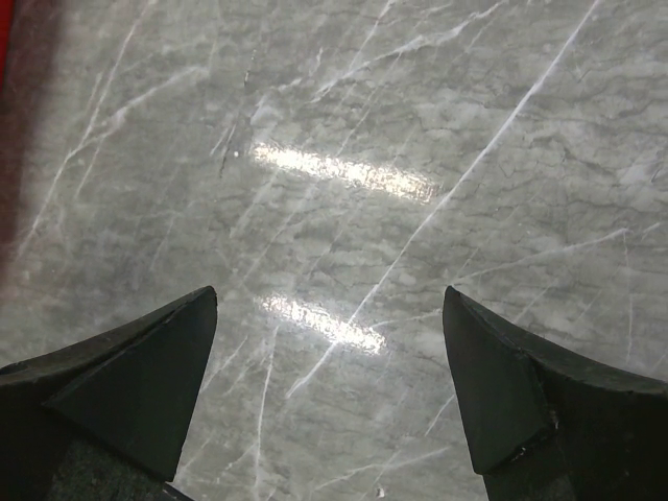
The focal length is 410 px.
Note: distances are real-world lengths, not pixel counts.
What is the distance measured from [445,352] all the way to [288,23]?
9.55 inches

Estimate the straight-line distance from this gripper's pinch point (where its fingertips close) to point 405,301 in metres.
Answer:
0.11

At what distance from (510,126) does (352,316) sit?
0.482 ft

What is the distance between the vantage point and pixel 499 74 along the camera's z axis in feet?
0.77

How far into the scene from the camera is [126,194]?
0.33 m

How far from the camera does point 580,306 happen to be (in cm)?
21.8

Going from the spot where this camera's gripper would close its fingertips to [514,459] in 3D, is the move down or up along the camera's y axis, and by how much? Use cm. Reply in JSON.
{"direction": "down", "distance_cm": 2.7}

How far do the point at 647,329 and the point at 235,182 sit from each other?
10.40 inches

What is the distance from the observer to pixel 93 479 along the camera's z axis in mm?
79

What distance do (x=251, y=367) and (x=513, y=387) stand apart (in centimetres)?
23.0

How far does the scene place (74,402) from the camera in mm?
72

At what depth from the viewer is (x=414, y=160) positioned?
0.823 feet

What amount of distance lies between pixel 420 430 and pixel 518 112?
195mm

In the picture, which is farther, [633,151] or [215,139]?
[215,139]

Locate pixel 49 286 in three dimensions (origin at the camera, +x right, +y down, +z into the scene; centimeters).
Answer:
(-25.9, 3.4, 35.9)

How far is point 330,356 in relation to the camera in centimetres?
26.6

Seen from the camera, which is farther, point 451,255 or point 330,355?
point 330,355

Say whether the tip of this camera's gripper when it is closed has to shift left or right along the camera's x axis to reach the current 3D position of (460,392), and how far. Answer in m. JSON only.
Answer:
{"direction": "right", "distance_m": 0.042}

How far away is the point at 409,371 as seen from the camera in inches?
9.78

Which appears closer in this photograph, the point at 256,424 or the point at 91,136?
the point at 256,424

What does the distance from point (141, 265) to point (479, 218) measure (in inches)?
10.05

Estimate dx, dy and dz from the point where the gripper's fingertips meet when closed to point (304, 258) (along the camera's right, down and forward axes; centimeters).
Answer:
(-2.0, -1.2, 12.5)

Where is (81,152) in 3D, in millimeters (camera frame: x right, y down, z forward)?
(-224, -82, 349)

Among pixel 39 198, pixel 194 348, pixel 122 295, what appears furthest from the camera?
pixel 39 198

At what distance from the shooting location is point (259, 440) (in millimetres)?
282

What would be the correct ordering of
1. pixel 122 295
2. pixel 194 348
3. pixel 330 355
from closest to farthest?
pixel 194 348
pixel 330 355
pixel 122 295

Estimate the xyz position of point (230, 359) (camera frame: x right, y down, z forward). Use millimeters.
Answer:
(-80, 79, 292)
